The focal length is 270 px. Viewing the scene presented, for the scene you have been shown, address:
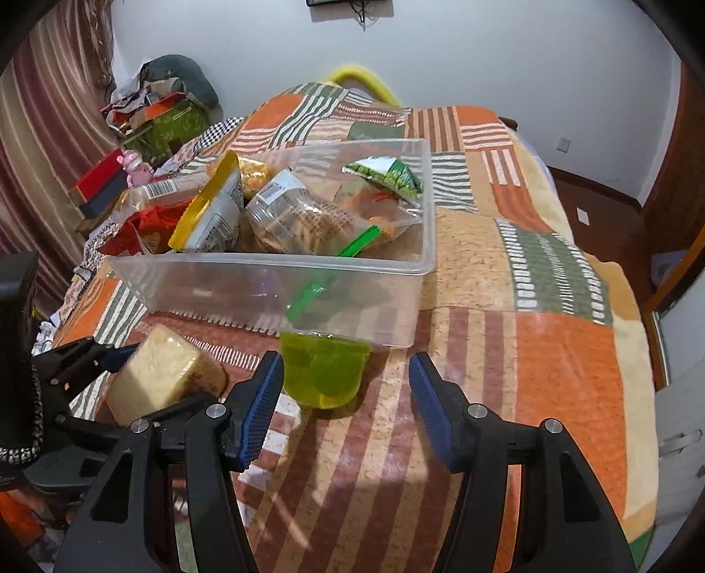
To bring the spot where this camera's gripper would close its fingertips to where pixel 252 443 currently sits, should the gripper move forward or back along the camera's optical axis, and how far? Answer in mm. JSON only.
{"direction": "back", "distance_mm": 59}

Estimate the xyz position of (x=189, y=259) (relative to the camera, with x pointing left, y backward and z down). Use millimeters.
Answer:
(89, -137, -19)

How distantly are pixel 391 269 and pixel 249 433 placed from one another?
0.079m

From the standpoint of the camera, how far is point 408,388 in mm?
146

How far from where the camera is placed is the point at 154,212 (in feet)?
0.494

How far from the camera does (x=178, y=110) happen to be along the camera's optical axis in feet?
3.736

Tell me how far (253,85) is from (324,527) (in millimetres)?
1832

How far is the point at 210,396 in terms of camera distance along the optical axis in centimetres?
14.2

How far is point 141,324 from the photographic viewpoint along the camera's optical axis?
8.66 inches

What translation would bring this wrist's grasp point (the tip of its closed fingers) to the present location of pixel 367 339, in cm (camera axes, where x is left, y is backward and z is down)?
(-1.2, -2.9, -0.9)

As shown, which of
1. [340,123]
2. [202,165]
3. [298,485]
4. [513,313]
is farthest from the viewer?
[202,165]

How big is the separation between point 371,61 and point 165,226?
1463 mm

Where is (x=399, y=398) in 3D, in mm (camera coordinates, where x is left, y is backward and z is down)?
(-31, -143, 59)

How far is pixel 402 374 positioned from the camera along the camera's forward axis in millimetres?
152

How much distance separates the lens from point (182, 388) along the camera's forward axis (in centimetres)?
12.8

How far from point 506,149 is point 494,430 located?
20.27 inches

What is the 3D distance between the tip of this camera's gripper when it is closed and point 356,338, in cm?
3.1

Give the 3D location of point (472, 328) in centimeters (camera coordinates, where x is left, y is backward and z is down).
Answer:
(-7.9, -15.5, 2.2)

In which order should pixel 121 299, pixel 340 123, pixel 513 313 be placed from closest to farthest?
pixel 513 313 → pixel 121 299 → pixel 340 123

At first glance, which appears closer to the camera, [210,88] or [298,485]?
[298,485]

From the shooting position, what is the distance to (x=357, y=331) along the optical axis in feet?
0.498

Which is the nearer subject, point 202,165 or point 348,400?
point 348,400

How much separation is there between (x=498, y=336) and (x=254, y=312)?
15.5 cm

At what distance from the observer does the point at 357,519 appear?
100 millimetres

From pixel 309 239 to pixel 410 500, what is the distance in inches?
6.13

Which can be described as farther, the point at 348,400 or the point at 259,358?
the point at 259,358

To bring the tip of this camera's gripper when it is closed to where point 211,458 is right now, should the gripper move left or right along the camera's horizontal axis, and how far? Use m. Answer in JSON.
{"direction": "left", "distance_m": 0.036}
